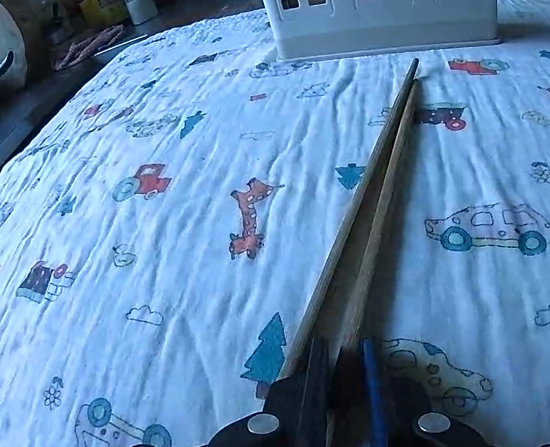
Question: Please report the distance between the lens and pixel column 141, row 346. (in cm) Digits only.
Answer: 15.4

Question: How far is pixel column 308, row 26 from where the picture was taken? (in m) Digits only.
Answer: 0.292

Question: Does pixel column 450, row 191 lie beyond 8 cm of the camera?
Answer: yes

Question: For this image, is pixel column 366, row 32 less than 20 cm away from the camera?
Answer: no

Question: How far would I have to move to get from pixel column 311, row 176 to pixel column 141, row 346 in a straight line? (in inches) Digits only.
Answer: 4.5

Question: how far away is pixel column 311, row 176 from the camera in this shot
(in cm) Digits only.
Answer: 19.6

